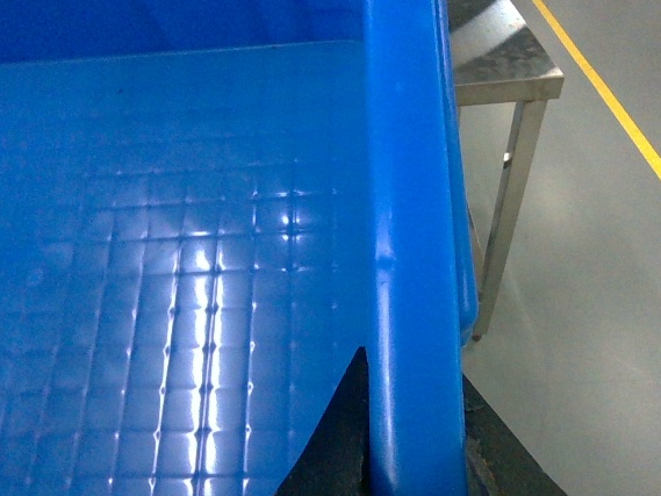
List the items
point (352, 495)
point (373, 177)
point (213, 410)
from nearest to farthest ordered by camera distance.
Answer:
1. point (352, 495)
2. point (373, 177)
3. point (213, 410)

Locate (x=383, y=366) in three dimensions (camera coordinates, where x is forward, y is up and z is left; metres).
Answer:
(0.074, -0.019, -0.009)

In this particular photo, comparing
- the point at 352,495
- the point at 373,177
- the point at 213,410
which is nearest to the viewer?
the point at 352,495

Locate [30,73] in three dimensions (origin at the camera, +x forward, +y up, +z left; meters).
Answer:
(0.322, 0.117, 0.200)

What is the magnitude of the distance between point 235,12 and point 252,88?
0.045m

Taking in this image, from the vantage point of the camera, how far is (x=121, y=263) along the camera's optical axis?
271mm

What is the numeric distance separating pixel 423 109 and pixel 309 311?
17.1 cm

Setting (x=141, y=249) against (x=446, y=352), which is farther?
(x=141, y=249)

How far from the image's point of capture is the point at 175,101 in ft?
0.986

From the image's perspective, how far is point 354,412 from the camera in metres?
0.076

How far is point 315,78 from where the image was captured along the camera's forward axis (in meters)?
0.293

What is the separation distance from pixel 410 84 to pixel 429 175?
2.0 cm

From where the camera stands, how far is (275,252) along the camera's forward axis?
10.28 inches

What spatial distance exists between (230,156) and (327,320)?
117 millimetres

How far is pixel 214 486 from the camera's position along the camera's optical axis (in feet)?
0.732

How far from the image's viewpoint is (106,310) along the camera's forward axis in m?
0.262

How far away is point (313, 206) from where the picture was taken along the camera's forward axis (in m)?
0.267

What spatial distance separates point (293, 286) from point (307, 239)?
1.08 inches

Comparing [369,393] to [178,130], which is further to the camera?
[178,130]

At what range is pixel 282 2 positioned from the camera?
0.280m

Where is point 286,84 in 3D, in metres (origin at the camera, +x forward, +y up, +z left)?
(0.294, 0.103, 0.027)

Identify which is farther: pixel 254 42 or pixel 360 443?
pixel 254 42

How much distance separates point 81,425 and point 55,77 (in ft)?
0.739
